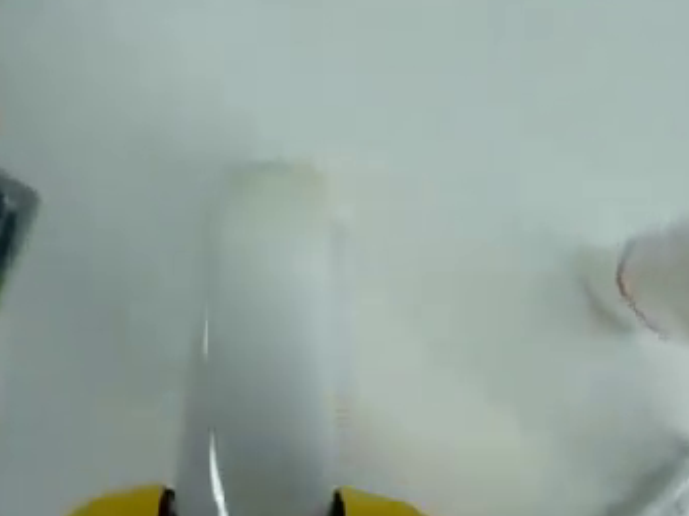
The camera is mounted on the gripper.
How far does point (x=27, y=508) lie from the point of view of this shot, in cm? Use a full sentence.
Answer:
The range from the camera to point (x=27, y=508) is 17.9 centimetres.
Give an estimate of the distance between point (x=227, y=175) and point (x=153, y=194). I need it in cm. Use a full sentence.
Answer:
A straight line from point (x=227, y=175) to point (x=153, y=194) would be 3.8 centimetres long.
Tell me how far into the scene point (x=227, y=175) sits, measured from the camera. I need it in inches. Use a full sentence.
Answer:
Along the camera's viewing axis, point (x=227, y=175) is 7.2 inches out.
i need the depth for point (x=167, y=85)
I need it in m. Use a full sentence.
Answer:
Point (x=167, y=85) appears at a camera distance of 0.192 metres.
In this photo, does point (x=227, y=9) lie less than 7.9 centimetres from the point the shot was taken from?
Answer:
no
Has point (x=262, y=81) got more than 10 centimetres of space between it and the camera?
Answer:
yes
